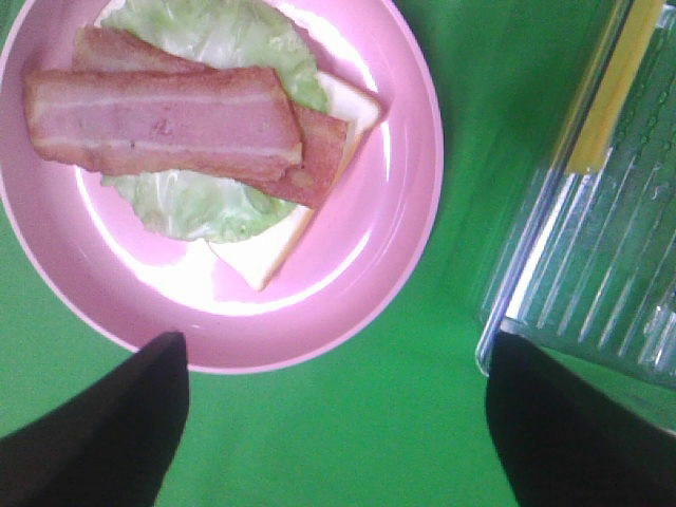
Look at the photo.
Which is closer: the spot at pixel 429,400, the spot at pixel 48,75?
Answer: the spot at pixel 48,75
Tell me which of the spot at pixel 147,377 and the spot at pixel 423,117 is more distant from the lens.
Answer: the spot at pixel 423,117
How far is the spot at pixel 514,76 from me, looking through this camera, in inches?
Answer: 10 in
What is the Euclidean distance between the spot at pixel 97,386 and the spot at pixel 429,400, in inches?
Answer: 9 in
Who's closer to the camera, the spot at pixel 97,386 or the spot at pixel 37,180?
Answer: the spot at pixel 97,386
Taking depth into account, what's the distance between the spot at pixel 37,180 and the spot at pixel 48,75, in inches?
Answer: 2 in
